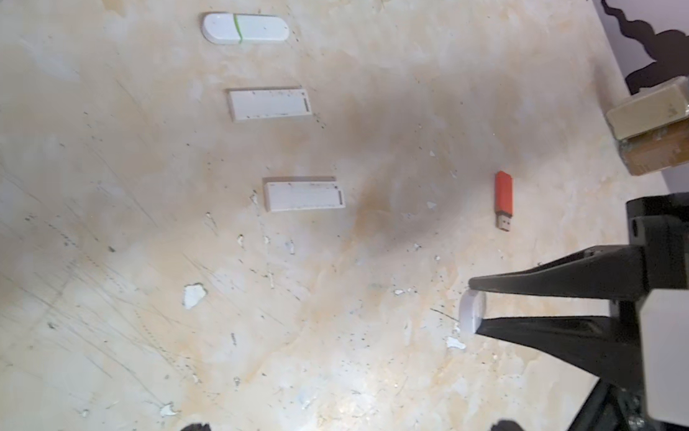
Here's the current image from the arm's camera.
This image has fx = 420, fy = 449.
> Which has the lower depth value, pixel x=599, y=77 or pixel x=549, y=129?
For pixel x=599, y=77 versus pixel x=549, y=129, closer to the camera is pixel x=549, y=129.
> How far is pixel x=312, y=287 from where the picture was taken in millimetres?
Pixel x=312, y=287 lies at roughly 270 millimetres from the camera.
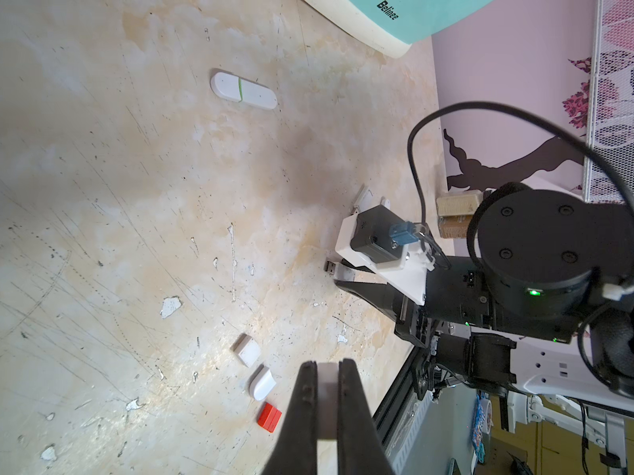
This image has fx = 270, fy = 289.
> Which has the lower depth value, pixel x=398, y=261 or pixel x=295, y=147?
For pixel x=398, y=261 versus pixel x=295, y=147, closer to the camera is pixel x=398, y=261.
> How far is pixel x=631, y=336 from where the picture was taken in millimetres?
Pixel x=631, y=336 lies at roughly 167 millimetres from the camera.
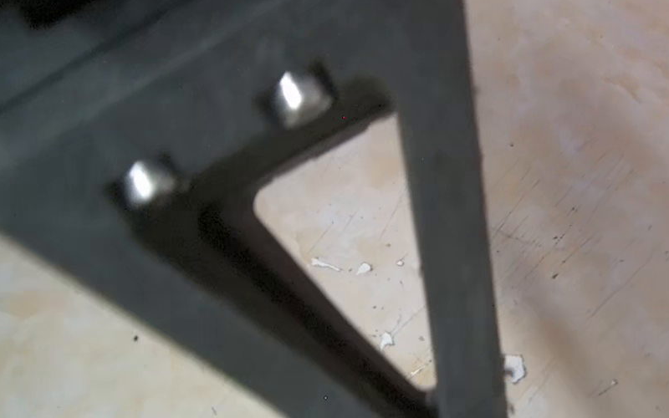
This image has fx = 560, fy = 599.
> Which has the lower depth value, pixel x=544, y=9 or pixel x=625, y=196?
For pixel x=544, y=9 versus pixel x=625, y=196, closer to the camera is pixel x=625, y=196.
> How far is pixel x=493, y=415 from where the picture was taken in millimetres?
Pixel x=493, y=415 lies at roughly 80 millimetres from the camera.
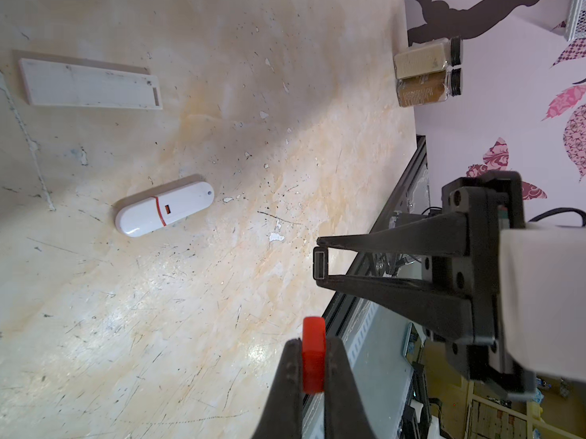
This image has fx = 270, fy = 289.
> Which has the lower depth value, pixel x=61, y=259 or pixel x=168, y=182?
For pixel x=61, y=259 versus pixel x=168, y=182, closer to the camera is pixel x=61, y=259.
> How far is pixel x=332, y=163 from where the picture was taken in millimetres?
Pixel x=332, y=163 lies at roughly 328 millimetres from the camera.
